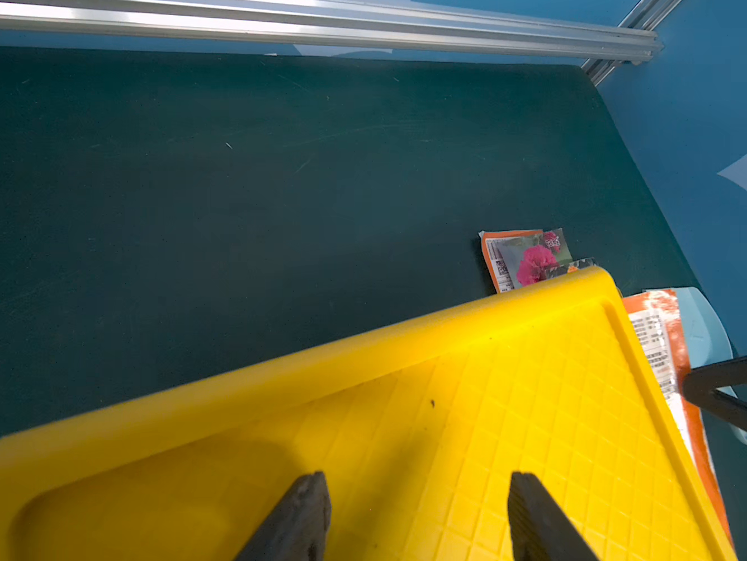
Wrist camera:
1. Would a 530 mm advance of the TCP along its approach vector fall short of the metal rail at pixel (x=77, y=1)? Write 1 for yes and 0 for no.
0
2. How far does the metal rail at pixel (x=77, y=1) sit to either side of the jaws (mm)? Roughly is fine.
For the metal rail at pixel (x=77, y=1): 248 mm to the left.
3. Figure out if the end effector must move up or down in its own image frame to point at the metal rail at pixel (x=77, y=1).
Nudge it up.
